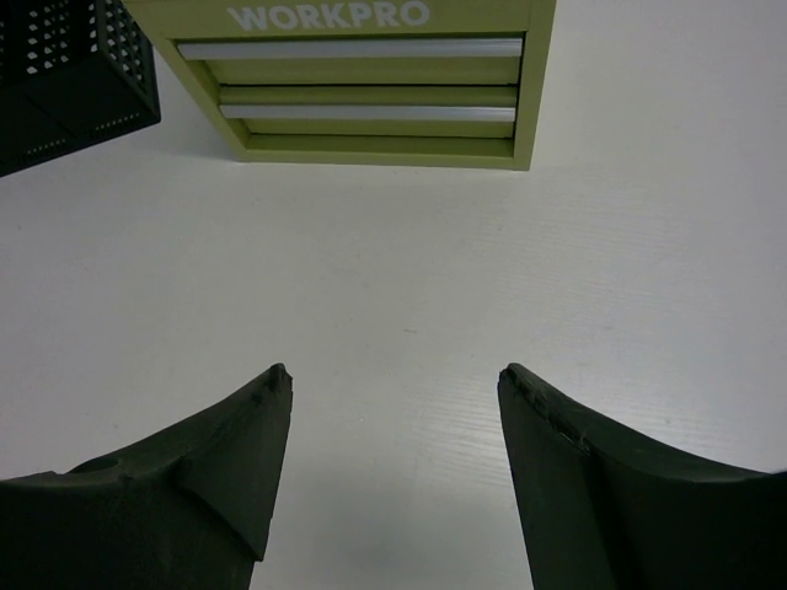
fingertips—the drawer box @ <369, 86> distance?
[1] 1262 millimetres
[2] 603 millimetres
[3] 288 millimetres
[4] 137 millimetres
[3] 288 millimetres
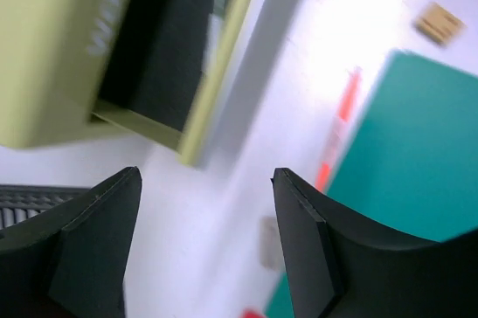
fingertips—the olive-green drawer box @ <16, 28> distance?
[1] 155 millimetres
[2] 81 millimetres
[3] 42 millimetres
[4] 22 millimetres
[1] 155 millimetres
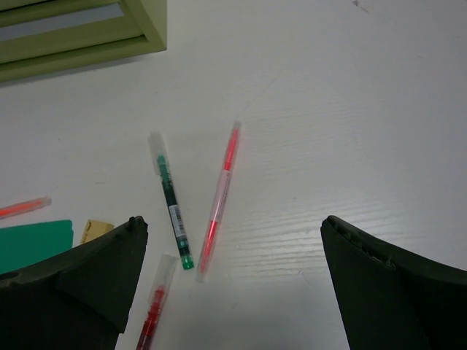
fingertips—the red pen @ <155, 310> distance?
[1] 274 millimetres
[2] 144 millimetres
[2] 144 millimetres
